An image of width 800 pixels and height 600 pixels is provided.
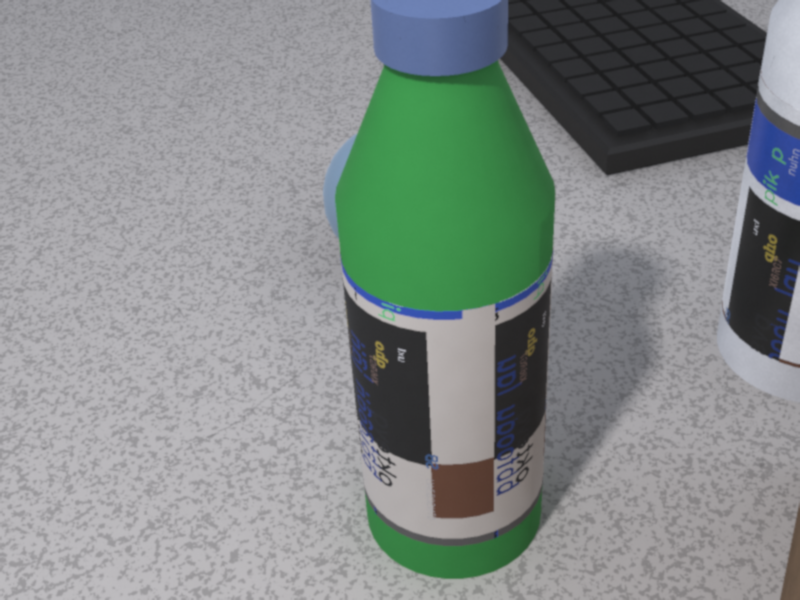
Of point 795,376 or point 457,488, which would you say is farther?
point 795,376

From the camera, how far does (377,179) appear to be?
25.0cm

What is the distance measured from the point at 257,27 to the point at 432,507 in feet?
1.337

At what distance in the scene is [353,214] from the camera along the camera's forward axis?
0.843ft

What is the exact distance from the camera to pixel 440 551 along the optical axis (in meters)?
0.313

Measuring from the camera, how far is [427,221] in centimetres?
24.6

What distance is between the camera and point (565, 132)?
522 millimetres

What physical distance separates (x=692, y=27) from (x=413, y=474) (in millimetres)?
362

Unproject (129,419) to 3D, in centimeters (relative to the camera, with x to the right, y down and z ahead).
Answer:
(-9.4, 4.2, 38.0)

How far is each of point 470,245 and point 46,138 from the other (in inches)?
14.09

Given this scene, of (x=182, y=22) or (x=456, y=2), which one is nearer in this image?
(x=456, y=2)

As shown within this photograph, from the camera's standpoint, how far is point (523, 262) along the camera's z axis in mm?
257

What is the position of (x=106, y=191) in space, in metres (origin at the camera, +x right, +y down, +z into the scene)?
(-0.134, -0.050, 0.500)

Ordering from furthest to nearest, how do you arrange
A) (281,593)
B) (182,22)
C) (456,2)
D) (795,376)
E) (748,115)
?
(182,22), (748,115), (795,376), (281,593), (456,2)

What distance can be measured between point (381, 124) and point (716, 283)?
0.220 metres

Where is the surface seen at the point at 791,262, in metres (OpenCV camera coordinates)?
(0.122, -0.012, 0.341)

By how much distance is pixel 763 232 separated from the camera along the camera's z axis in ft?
1.134

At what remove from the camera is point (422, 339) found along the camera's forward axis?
0.867 ft

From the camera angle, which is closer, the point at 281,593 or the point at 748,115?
the point at 281,593

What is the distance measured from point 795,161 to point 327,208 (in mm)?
176

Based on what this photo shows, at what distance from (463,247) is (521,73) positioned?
330mm

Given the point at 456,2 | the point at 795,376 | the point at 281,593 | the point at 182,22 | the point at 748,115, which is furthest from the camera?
the point at 182,22

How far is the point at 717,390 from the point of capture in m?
0.377
